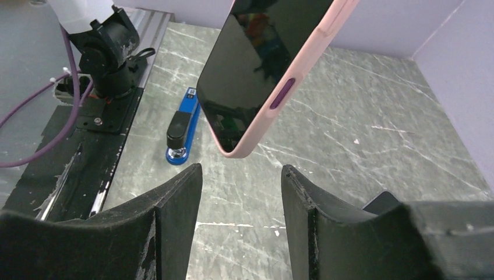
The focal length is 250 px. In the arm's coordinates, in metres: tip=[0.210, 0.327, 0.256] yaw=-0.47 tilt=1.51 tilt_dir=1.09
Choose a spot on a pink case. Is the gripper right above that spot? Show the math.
Pink case: at (323, 34)
Spot straight below the gripper: (215, 259)
Offset right in the picture ~ 0.022 m
Offset up in the picture ~ 0.023 m
Picture right, in the arm's axes = (cos(yaw), sin(yaw)) = (cos(-0.47), sin(-0.47)) = (0.892, -0.453)
Picture up, in the arm's axes = (-sin(yaw), cos(yaw)) = (0.453, 0.892)
Move = offset right * picture right + offset up * picture up = 0.022 * (0.892, -0.453) + 0.023 * (0.453, 0.892) = (0.030, 0.011) m
New position = tip + move = (0.210, 0.327) + (0.030, 0.011) = (0.240, 0.338) m
Distance to move = sqrt(0.030**2 + 0.011**2) = 0.032 m
Lined up (within 0.02 m)? 0.032 >= 0.02, so no
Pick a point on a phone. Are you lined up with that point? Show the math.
Phone: at (278, 32)
Spot straight below the gripper: (215, 259)
Offset right in the picture ~ 0.006 m
Offset up in the picture ~ 0.038 m
Picture right, in the arm's axes = (cos(yaw), sin(yaw)) = (cos(-0.47), sin(-0.47)) = (0.892, -0.453)
Picture up, in the arm's axes = (-sin(yaw), cos(yaw)) = (0.453, 0.892)
Move = offset right * picture right + offset up * picture up = 0.006 * (0.892, -0.453) + 0.038 * (0.453, 0.892) = (0.023, 0.031) m
New position = tip + move = (0.210, 0.327) + (0.023, 0.031) = (0.233, 0.358) m
Distance to move = sqrt(0.023**2 + 0.031**2) = 0.039 m
Lined up (within 0.02 m)? 0.039 >= 0.02, so no
